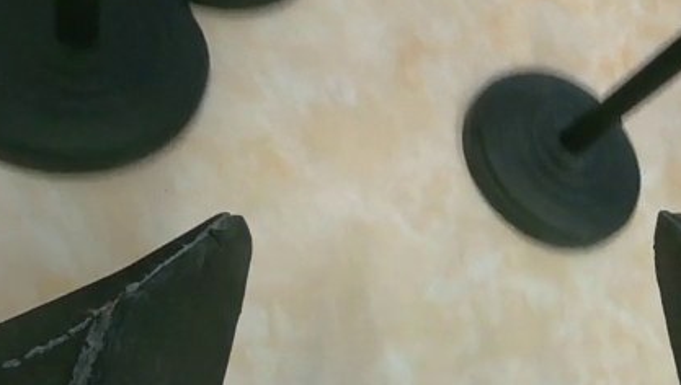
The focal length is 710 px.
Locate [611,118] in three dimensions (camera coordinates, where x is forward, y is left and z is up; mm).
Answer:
(345, -139, 38)

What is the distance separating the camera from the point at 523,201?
1.175ft

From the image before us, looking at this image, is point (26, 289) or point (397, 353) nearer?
point (26, 289)

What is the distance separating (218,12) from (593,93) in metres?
0.221

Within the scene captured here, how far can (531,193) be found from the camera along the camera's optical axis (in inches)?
14.17

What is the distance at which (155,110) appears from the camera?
0.315 metres

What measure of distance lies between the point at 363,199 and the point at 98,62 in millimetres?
131

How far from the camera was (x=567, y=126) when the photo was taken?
0.380m

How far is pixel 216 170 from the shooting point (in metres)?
0.327

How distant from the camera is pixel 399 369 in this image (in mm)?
314

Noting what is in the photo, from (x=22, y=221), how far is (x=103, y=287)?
20.2cm

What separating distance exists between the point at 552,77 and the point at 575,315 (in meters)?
0.139

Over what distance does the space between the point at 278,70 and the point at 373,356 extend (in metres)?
0.149

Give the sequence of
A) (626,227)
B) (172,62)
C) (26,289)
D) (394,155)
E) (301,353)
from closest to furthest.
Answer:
(26,289) < (301,353) < (172,62) < (394,155) < (626,227)

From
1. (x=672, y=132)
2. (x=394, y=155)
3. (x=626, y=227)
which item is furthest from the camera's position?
(x=672, y=132)

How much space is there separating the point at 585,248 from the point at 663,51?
4.75 inches

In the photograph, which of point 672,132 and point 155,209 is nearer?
point 155,209

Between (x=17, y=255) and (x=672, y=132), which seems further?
(x=672, y=132)

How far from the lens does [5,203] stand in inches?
11.56

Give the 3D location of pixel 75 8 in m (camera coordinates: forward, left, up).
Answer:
(0.286, 0.101, 0.072)

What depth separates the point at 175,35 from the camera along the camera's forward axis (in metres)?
0.335

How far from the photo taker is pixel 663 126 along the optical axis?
0.444 metres

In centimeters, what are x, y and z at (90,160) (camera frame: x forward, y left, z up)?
(30.1, 9.9, 1.4)
